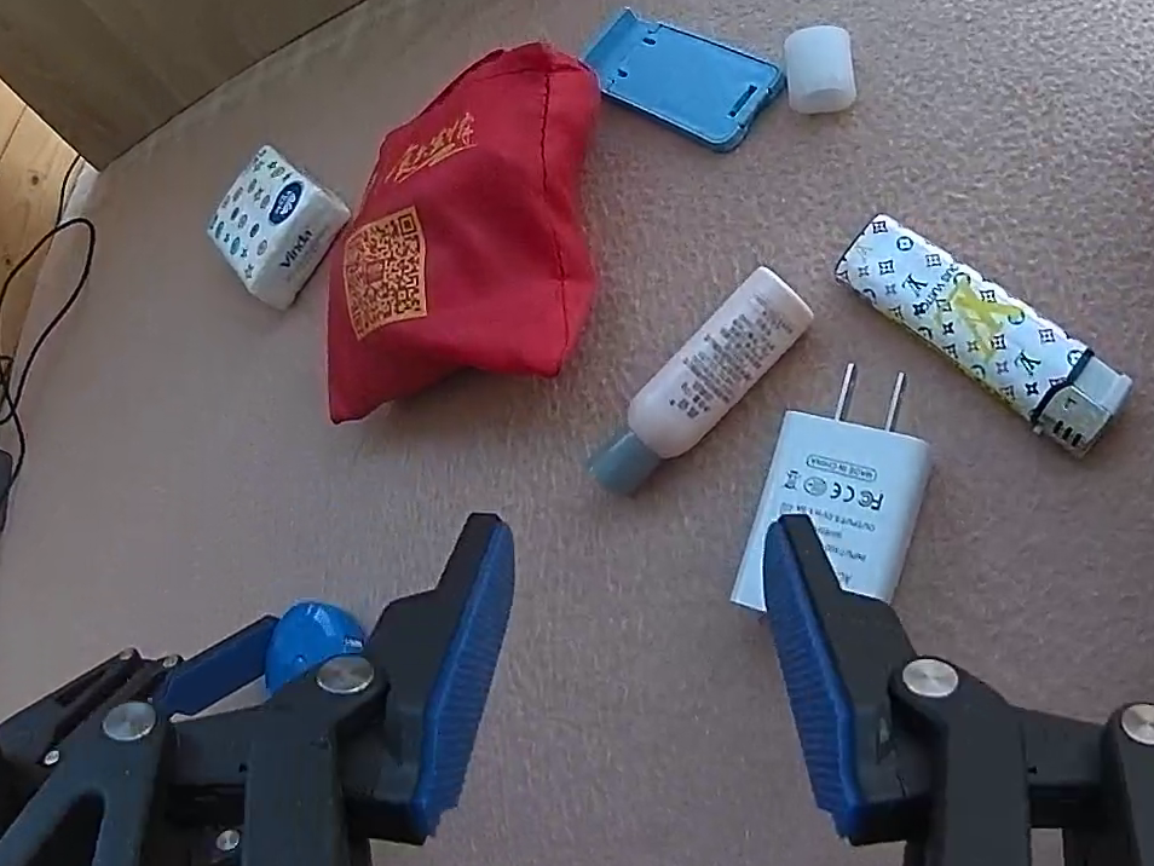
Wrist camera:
Query: Would the tube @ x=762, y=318 be narrow enough for fingers opened to 0.3 inches? True or false?
Result: False.
Query: Say whether the tube appears up or down from the charger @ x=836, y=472 in the image.
Result: up
Query: For the tube to end up horizontally centred in the image, which way sideways does it need to move?
Result: left
Query: Picture the camera frozen in place: which way must the charger move to reach the horizontal centre of the image?
Result: left
